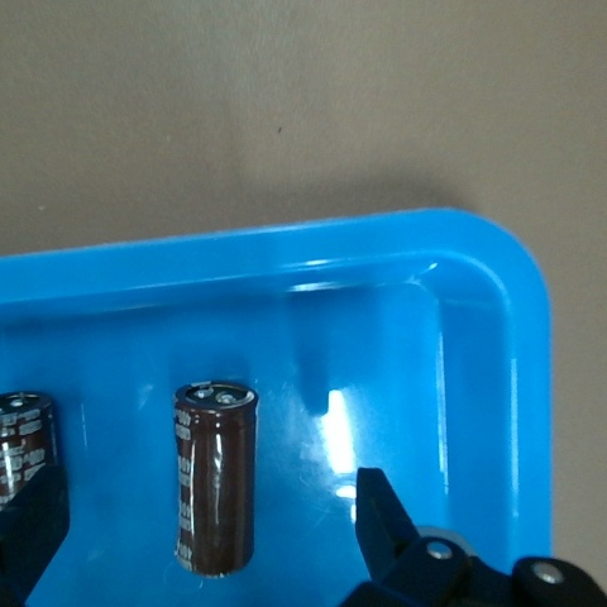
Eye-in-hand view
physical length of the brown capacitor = 2.6 in
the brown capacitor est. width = 1.0 in
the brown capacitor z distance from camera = 6.4 in
